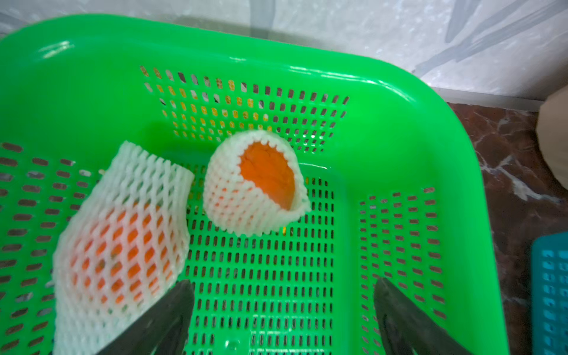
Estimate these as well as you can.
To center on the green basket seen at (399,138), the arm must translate right.
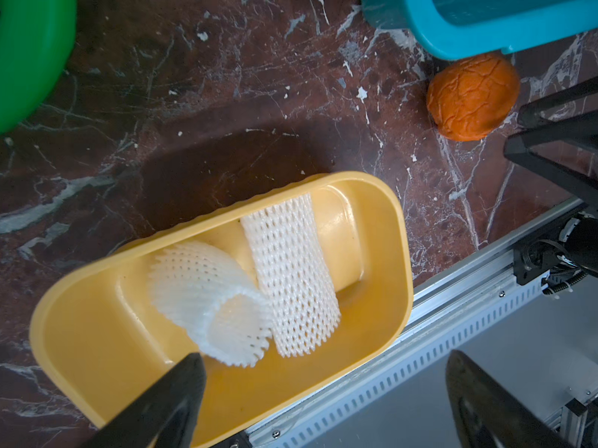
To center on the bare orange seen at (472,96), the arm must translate right.
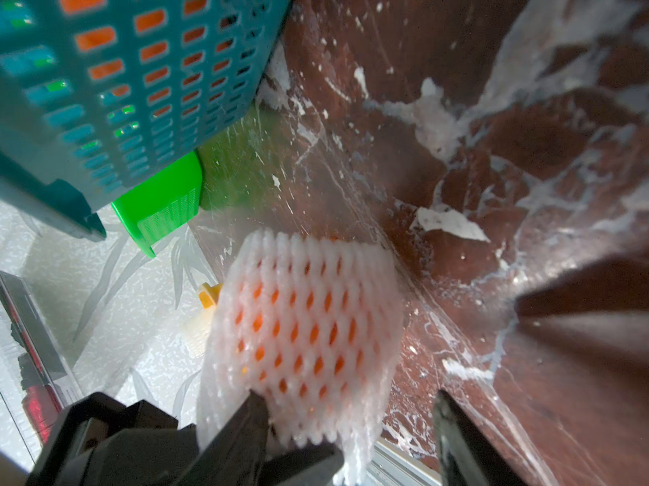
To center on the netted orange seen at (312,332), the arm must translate left.
